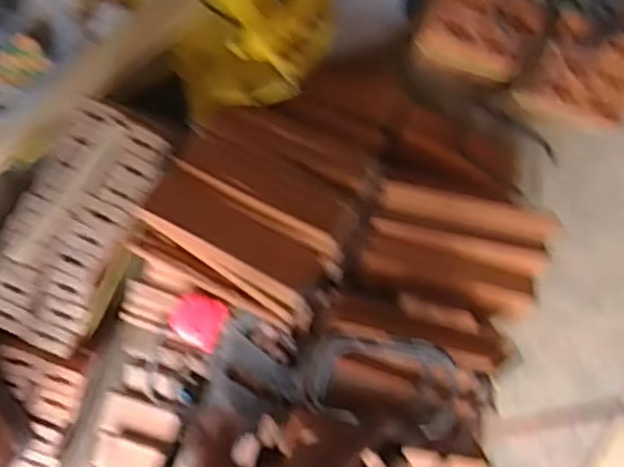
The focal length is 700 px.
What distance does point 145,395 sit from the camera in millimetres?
1023

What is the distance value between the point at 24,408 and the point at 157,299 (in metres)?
0.24

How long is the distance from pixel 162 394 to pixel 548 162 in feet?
2.33

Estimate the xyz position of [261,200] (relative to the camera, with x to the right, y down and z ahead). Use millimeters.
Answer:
(-67, -45, 903)

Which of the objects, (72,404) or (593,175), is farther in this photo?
(593,175)

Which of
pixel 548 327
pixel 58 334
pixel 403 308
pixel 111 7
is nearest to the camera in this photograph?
pixel 403 308

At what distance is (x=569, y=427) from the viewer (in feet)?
4.10

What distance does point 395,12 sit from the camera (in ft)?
3.49

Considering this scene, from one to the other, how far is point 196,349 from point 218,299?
7.8 cm

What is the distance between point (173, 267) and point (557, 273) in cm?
66.0

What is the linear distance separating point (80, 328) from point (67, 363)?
53mm

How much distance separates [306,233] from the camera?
881 millimetres

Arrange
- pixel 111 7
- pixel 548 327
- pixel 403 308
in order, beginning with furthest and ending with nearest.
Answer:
pixel 548 327 > pixel 111 7 > pixel 403 308

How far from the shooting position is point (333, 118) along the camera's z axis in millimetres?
1008

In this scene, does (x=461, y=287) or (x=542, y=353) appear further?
(x=542, y=353)

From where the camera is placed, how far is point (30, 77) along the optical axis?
1.08 meters

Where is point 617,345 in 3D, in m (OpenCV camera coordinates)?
(0.511, 0.186, 1.208)

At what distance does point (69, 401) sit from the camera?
3.236ft

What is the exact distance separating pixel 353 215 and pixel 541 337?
20.42 inches

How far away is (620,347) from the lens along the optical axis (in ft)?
3.96

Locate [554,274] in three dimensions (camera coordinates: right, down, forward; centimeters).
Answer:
(41.0, 6.7, 120.7)

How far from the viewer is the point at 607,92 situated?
0.90 m

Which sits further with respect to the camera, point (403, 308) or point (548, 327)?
point (548, 327)
